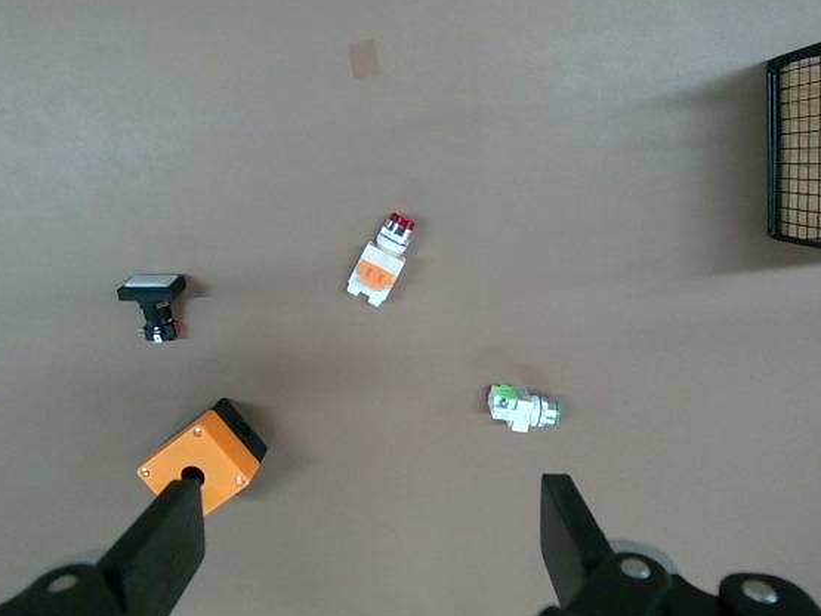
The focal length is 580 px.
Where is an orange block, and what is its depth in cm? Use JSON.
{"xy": [218, 450], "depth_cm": 50.3}
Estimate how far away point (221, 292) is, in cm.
54.3
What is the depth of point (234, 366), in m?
0.56
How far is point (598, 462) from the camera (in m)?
0.56
